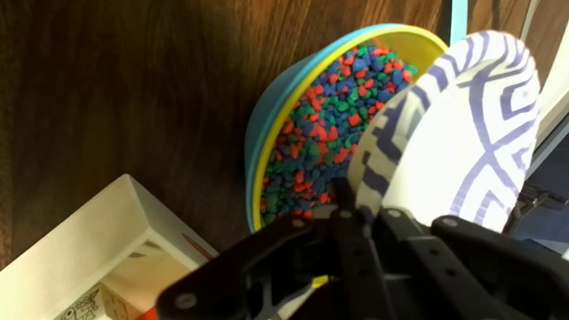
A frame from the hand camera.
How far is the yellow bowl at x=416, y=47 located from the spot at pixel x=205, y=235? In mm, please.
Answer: approximately 198 millimeters
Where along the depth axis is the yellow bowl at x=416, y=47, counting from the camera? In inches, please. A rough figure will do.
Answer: approximately 8 inches
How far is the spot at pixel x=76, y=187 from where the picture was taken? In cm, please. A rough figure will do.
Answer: approximately 19 centimeters
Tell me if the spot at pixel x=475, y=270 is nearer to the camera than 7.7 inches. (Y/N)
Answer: Y
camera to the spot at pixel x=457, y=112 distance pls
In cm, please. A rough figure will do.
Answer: approximately 20 centimeters
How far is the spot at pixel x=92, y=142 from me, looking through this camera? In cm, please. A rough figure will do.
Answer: approximately 19 centimeters
